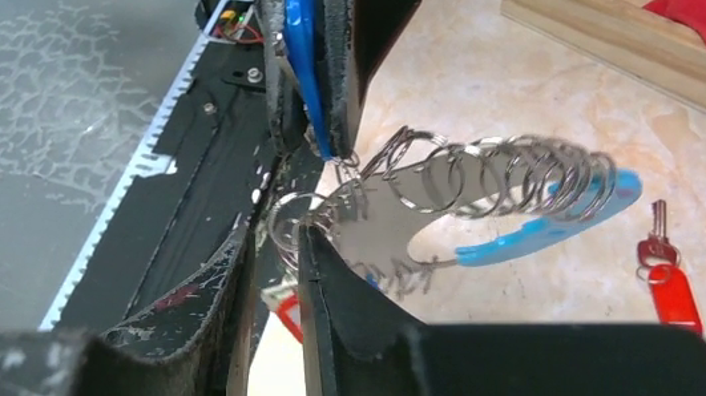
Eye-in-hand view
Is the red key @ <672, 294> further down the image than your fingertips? yes
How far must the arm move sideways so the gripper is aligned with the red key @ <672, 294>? 24.2cm right
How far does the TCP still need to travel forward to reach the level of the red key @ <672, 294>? 6.5cm
